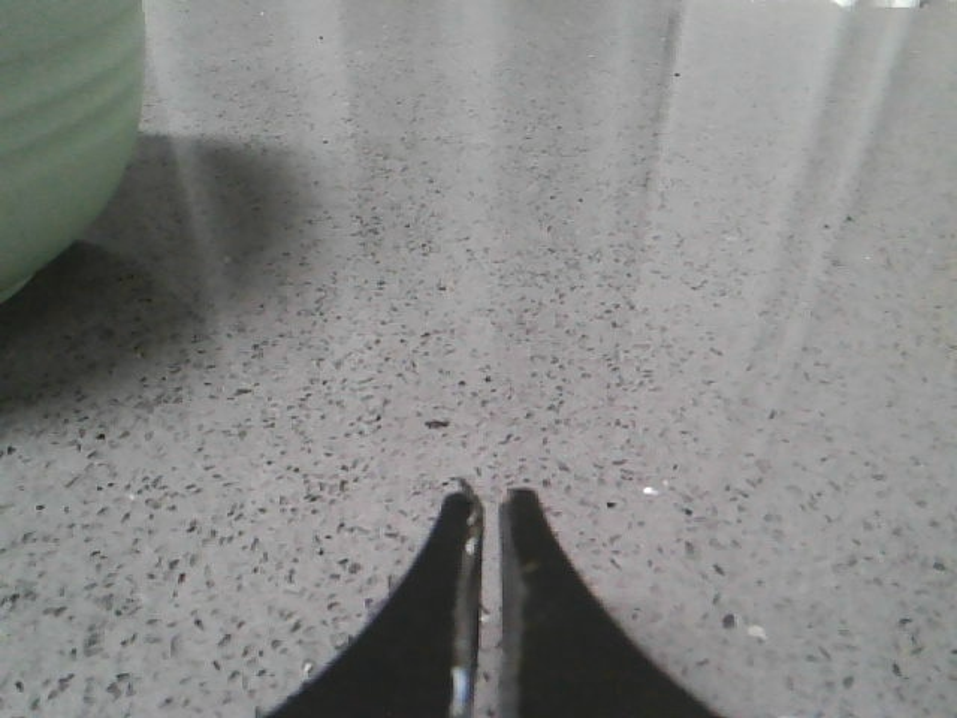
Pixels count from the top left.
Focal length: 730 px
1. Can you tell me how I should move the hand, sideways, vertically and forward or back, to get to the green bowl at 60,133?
Left: 4.1 in, up: 2.2 in and forward: 3.6 in.
